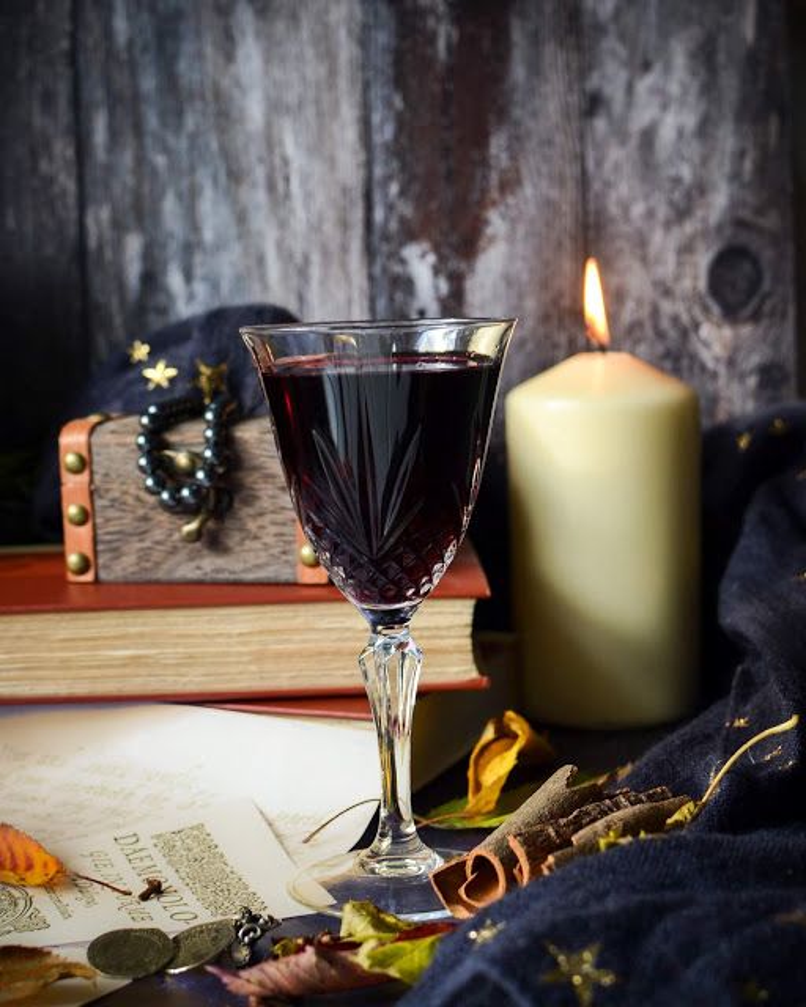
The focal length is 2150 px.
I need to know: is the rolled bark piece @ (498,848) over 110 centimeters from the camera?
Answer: No
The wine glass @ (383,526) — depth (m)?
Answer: The depth is 0.684 meters.
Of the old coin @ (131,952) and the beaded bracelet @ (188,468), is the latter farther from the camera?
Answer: Yes
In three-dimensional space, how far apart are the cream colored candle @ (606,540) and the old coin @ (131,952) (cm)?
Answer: Around 28.8 centimeters.
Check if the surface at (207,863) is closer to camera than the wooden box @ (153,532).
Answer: Yes
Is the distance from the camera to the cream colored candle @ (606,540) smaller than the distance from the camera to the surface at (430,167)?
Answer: Yes
